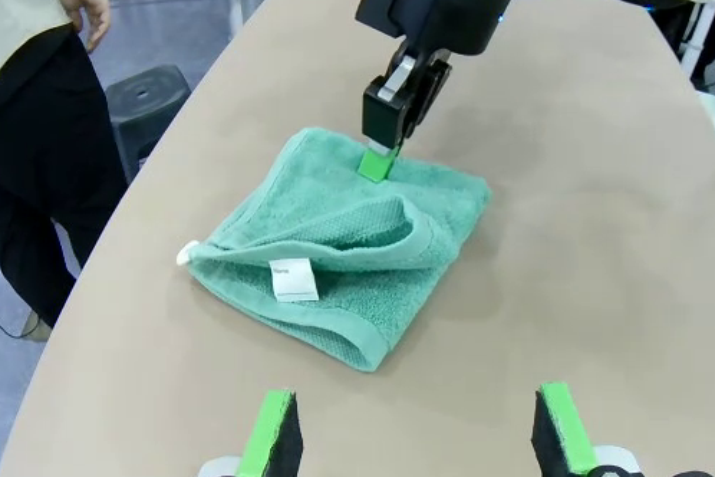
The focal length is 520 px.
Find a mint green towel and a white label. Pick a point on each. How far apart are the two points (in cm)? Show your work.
Mint green towel: at (381, 242), depth ≈ 36.4 cm
White label: at (292, 275), depth ≈ 34.1 cm
Gap across the image ≈ 6.2 cm
Depth gap = 36.4 − 34.1 = 2.3 cm
Total distance = √(gap across the image² + depth gap²) = √(6.2² + 2.3²) = 6.6 cm
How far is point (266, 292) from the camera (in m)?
0.350
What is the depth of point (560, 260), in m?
0.395
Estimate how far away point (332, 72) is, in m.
0.541
